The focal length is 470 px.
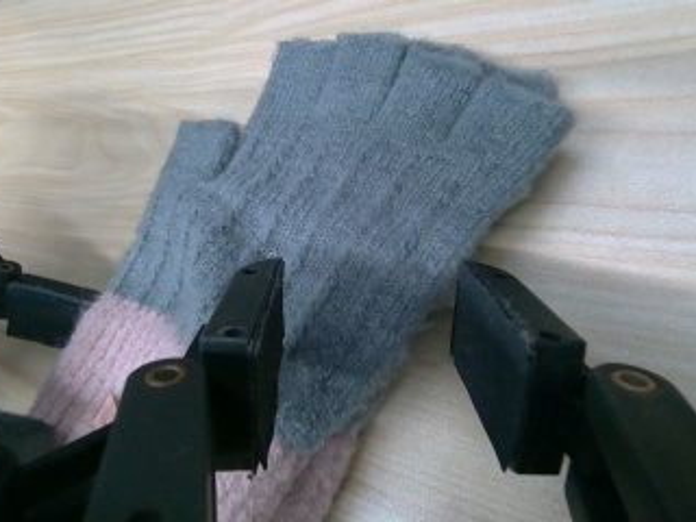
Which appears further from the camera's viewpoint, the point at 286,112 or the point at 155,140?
the point at 155,140

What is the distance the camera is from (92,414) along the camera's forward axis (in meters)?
0.119

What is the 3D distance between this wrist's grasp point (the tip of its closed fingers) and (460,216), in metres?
0.031

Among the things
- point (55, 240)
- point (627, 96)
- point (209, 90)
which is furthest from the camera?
point (55, 240)

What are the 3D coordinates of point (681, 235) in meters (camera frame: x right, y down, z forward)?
(0.072, -0.005, 0.106)

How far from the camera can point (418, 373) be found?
0.125 m

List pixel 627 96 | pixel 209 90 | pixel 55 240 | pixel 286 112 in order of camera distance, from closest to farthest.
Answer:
pixel 627 96
pixel 286 112
pixel 209 90
pixel 55 240

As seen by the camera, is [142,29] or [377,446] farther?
[142,29]

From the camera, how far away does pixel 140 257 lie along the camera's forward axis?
0.157 meters

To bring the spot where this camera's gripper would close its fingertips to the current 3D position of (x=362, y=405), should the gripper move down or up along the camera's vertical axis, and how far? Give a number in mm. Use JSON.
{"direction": "down", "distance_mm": 31}

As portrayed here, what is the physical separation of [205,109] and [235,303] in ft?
0.432

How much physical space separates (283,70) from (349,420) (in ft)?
0.379

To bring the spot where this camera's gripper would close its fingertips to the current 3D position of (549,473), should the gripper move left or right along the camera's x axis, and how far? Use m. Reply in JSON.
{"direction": "right", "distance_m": 0.028}

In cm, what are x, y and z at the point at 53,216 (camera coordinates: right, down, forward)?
(-14.2, -2.1, 21.9)

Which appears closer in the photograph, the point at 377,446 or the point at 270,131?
the point at 377,446

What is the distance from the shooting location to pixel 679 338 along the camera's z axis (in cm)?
10.2

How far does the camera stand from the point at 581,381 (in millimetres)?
70

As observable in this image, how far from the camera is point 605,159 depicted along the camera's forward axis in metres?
0.117

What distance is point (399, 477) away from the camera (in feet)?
0.395

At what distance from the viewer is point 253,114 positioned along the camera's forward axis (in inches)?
6.45

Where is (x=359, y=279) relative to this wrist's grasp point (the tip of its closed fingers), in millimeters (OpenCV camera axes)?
(0, -2, 14)

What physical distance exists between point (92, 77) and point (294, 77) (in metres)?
0.138

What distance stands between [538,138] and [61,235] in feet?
0.666

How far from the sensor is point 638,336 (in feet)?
0.346

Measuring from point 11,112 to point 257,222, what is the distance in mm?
225

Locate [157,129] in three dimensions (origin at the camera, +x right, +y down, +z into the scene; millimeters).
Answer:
(-82, -56, 198)
